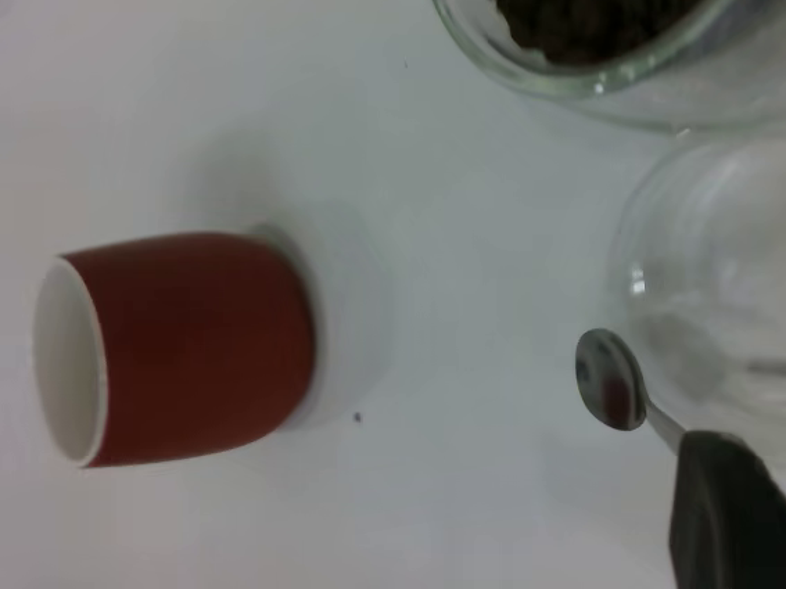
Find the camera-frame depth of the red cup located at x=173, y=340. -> ~11.9 inches
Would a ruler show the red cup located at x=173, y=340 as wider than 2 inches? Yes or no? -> Yes
